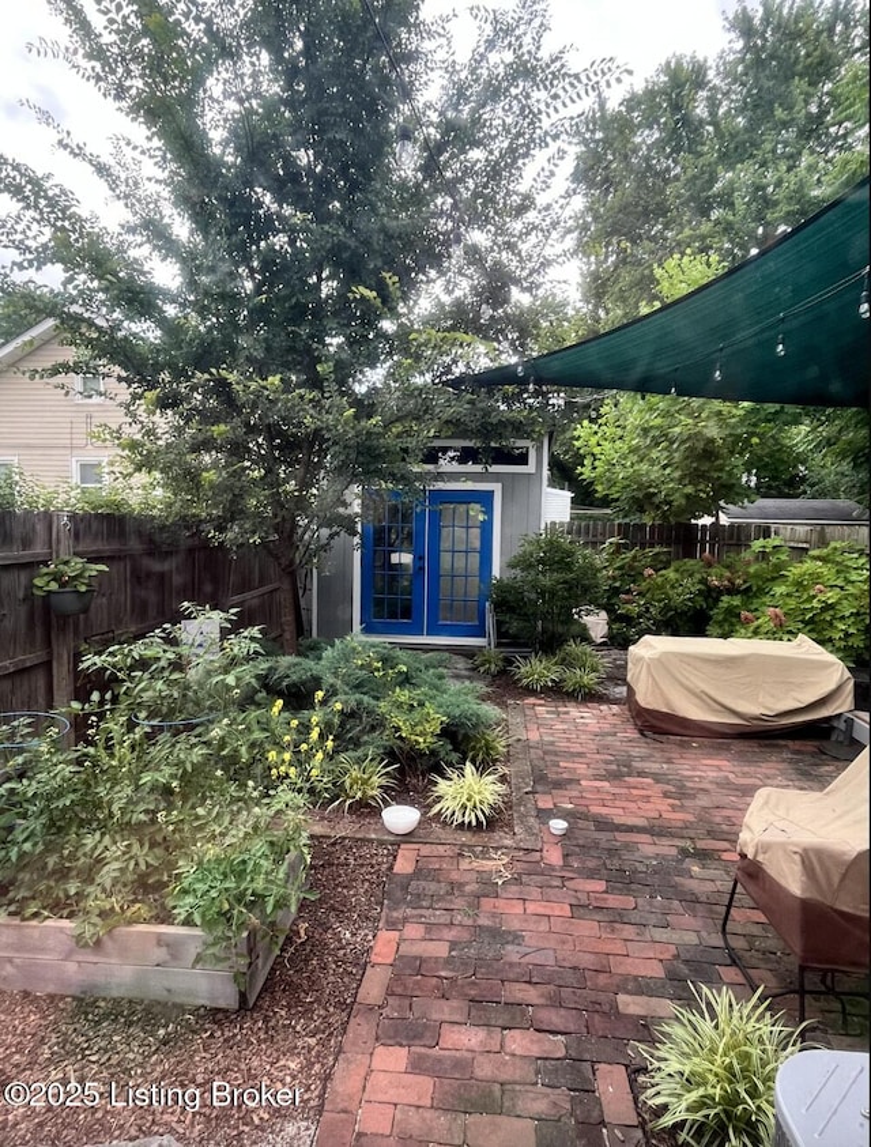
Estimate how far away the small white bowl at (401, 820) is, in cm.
302.1
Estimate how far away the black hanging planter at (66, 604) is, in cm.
325.6
